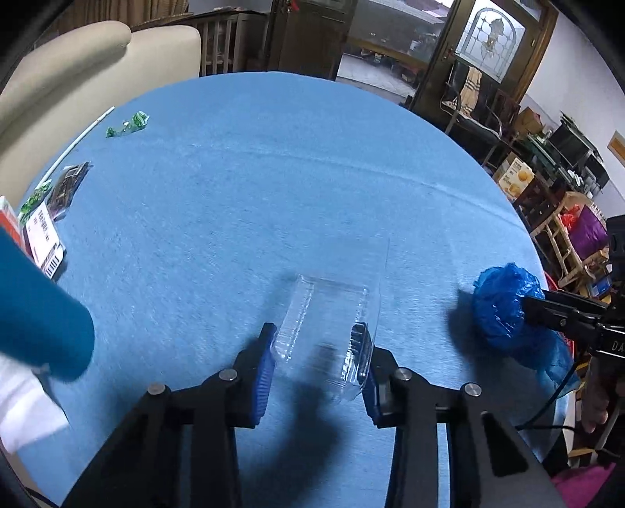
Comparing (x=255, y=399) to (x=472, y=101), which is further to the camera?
(x=472, y=101)

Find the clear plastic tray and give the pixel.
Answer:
(326,330)

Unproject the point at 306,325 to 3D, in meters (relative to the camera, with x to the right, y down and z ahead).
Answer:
(-0.003, 0.034, 0.139)

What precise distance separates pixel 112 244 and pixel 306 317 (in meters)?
0.163

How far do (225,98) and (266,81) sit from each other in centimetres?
14.0

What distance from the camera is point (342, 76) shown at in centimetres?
273.6

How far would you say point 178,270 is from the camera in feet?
0.473

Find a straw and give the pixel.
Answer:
(81,136)

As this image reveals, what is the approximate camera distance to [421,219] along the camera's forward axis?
219 mm

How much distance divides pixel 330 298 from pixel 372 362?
6.5 cm

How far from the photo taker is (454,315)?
0.167 metres

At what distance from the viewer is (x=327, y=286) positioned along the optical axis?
157 millimetres

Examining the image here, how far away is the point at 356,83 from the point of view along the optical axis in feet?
8.354

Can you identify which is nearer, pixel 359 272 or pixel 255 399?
pixel 255 399

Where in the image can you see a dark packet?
(70,187)

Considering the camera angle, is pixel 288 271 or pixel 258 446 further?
pixel 288 271

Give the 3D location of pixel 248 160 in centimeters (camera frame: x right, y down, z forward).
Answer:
(-6.4, -10.8, 21.8)

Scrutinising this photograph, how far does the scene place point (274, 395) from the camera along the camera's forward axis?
0.117 meters

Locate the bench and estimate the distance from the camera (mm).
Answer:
(273, 176), 210 mm

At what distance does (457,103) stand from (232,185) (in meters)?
2.122

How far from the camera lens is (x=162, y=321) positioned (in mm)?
125

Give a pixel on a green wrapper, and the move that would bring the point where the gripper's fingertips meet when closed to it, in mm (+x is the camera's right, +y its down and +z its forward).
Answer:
[129, 125], offset (-267, -244, 95)
